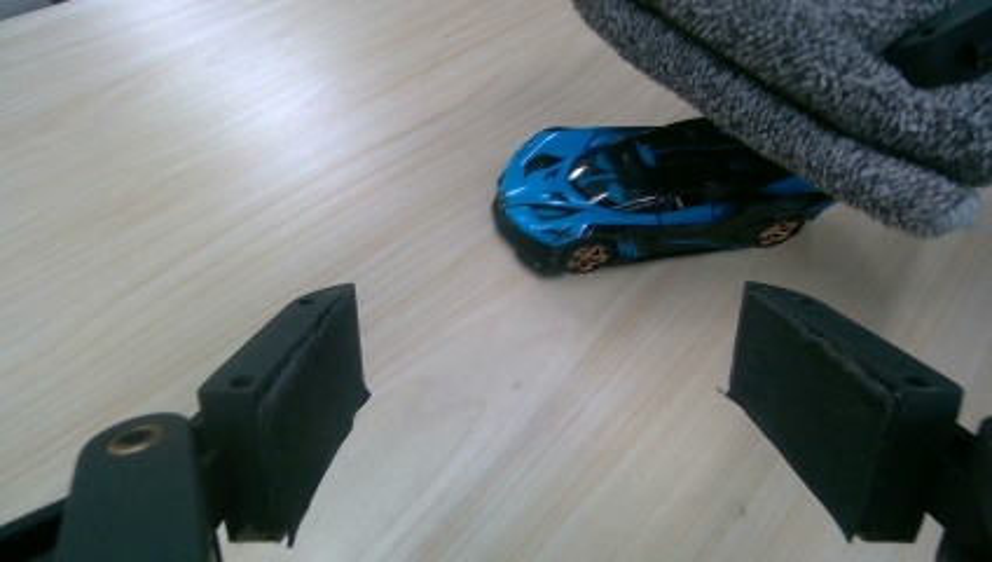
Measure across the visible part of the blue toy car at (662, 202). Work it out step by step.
Physical span ≈ 5.7 cm
Edge pixels: (656, 128), (667, 256)
Span in the image = √((667 − 656)² + (256 − 128)²) = 128 px
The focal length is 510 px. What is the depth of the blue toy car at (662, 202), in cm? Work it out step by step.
Distance from the camera = focal length × physical span / span in the image = 510 × 5.7 / 128 = 22.7 cm
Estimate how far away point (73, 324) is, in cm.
19.5
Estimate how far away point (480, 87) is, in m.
0.287
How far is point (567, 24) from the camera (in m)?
0.328
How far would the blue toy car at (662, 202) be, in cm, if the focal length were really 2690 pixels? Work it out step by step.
Distance from the camera = focal length × physical span / span in the image = 2690 × 5.7 / 128 = 119.8 cm
